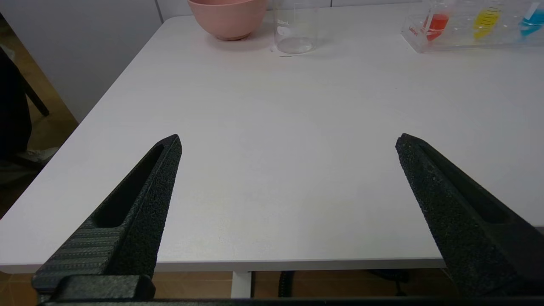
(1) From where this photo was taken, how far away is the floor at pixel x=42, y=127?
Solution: 1687 mm
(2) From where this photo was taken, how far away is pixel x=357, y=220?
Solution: 236 mm
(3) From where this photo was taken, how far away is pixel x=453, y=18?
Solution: 435 mm
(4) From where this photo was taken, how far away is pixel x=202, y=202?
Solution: 260 mm
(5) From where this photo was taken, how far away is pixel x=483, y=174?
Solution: 261 mm
